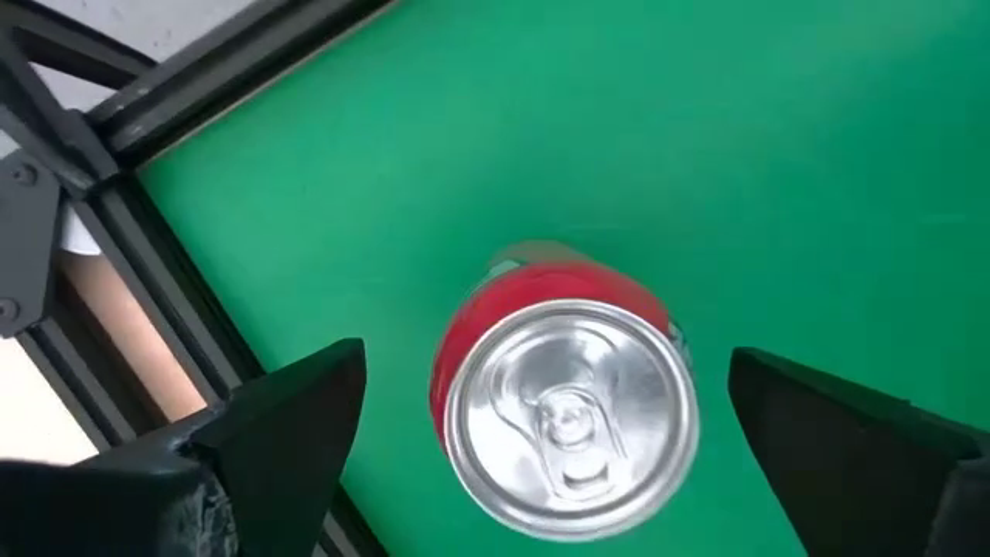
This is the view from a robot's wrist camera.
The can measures 62 millimeters across.
